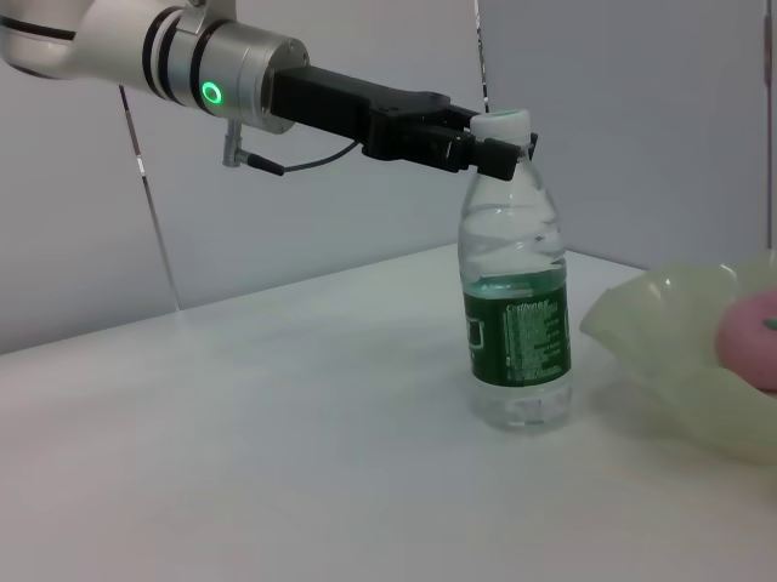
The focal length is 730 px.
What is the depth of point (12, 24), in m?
0.426
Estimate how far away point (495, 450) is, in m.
0.416
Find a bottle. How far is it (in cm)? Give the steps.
Pixel: (511, 247)
Endpoints: (498, 113), (528, 426)
Size in pixels = √((528 - 498)² + (426 - 113)²) = 314 px
True size ≈ 17.7 cm
Depth = focal length × true size / size in pixels = 730 × 17.7 / 314 = 41.1 cm
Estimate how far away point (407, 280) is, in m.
0.773
